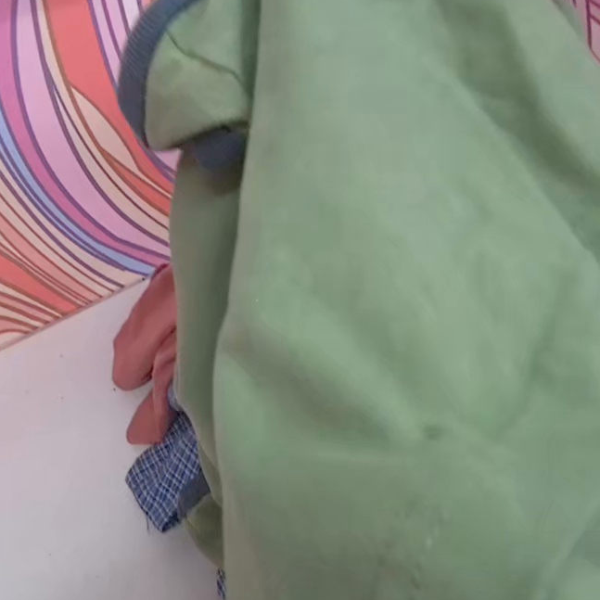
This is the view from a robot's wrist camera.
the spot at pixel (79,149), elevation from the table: 5.2in
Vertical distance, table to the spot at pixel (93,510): 0.0in
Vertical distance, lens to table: 12.7in
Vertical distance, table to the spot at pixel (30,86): 7.8in
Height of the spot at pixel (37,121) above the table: 6.6in
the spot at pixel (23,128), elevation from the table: 6.5in
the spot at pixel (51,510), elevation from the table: 0.0in
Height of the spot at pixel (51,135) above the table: 6.0in
